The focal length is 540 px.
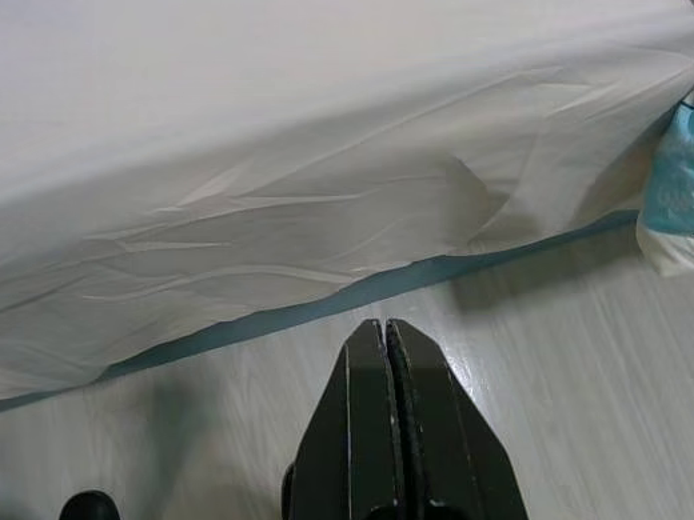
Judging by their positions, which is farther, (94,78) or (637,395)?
(637,395)

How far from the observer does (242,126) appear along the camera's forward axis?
27.5cm

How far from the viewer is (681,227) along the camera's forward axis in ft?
1.196

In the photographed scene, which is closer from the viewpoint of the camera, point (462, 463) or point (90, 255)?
point (462, 463)

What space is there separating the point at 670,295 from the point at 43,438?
82.1cm

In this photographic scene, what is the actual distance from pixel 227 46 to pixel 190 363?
46.9 centimetres

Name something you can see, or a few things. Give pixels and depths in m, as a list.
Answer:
- wood floor (605, 406): 0.665 m

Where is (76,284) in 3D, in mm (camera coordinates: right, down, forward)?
(-163, 15, 320)

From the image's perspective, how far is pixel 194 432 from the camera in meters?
0.642

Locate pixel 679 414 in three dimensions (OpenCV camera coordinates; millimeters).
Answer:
(415, 192, 670)

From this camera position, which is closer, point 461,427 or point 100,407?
point 461,427

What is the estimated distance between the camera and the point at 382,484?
0.068 meters

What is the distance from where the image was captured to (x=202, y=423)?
64.6 cm

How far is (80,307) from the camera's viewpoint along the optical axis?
0.346 meters

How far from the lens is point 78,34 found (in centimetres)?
28.5

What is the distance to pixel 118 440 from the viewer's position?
0.637 metres

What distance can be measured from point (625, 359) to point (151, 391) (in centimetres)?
59.7

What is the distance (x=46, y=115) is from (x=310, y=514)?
0.275m
